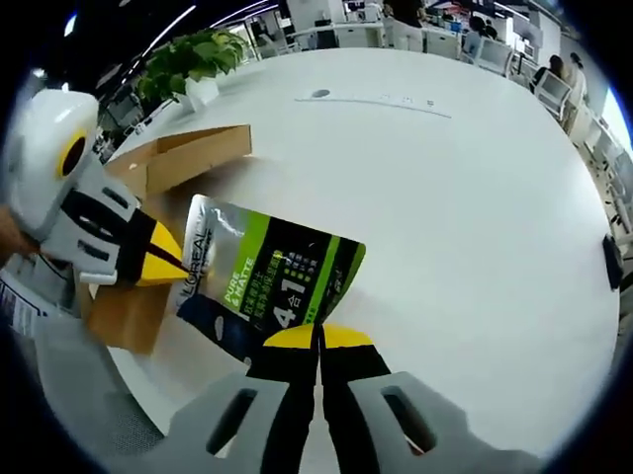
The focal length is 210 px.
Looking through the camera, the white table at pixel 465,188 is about 179mm away.
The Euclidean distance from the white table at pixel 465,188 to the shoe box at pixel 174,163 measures 291mm.
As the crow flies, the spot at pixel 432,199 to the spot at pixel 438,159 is 67mm.
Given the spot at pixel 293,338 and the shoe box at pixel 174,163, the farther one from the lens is the shoe box at pixel 174,163.
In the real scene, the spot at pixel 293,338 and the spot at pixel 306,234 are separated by 71mm, point to point.
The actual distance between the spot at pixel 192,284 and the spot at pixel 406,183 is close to 229mm.
